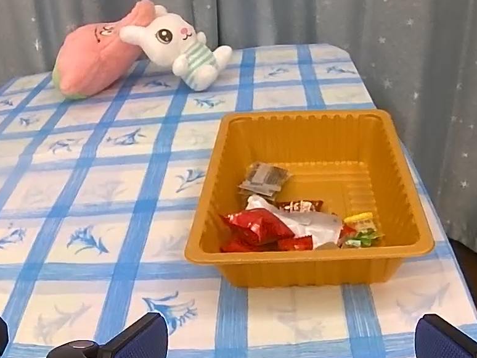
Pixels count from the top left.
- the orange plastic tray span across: 210 mm.
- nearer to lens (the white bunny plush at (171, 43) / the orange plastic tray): The orange plastic tray.
